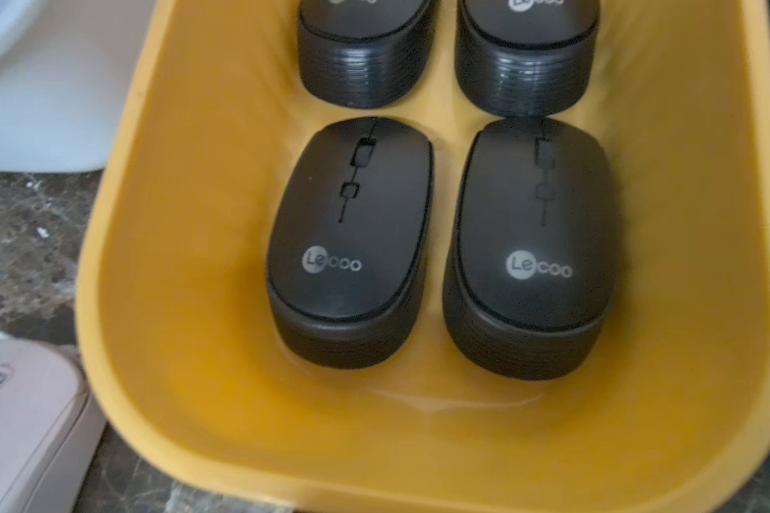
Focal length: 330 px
To grasp the black mouse near column 531, row 277, the gripper must open about 5 cm.
In real life, the black mouse near column 531, row 277 is about 9 cm long.
The black mouse near column 531, row 277 appears at a camera distance of 11 cm.
